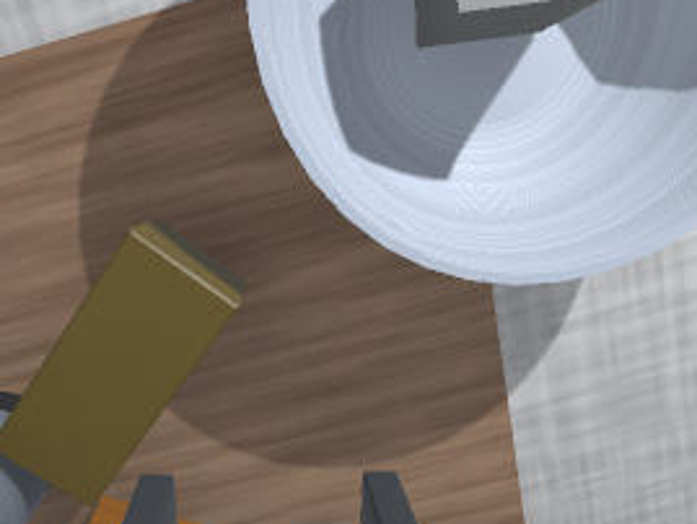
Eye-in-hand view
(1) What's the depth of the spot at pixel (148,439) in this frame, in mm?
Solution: 203 mm
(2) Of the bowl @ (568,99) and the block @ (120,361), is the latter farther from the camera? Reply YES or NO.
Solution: NO
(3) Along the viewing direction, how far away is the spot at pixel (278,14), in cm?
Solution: 15.9 cm
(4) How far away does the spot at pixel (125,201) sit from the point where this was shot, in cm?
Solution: 19.1 cm
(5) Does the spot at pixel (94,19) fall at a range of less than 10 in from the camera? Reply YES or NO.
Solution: YES
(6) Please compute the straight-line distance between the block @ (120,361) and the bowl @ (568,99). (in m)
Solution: 0.166 m
